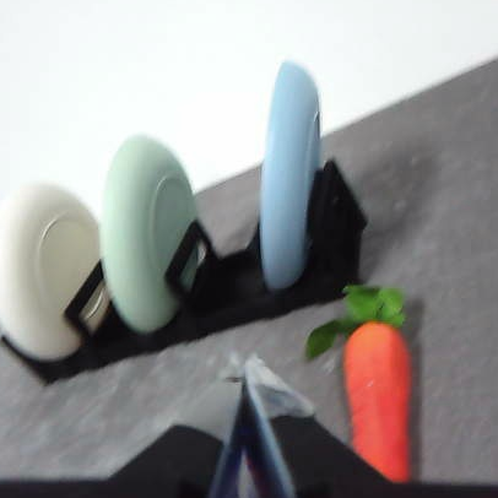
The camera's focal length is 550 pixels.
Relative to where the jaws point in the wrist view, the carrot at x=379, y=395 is 125 mm down.
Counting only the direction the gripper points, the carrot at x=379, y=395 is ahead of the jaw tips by 174 mm.
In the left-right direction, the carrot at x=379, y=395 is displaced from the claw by 83 mm right.
